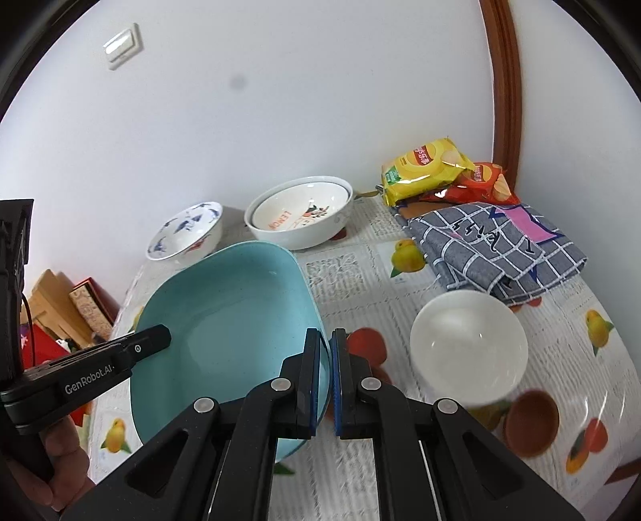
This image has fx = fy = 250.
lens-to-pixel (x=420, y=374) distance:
7.1 inches
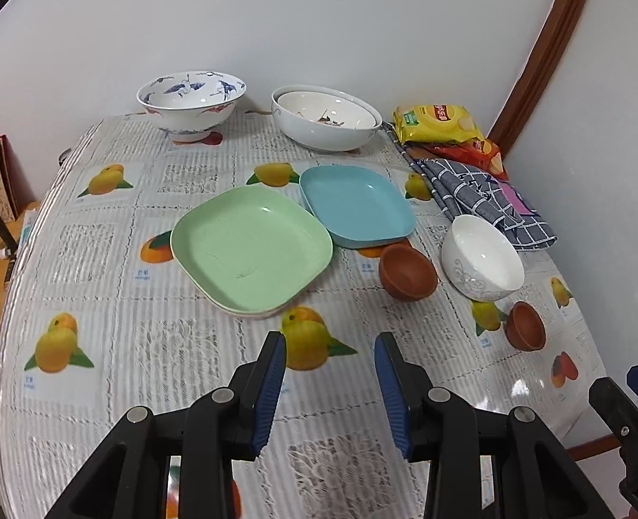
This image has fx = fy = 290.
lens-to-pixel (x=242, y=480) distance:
6.7 inches
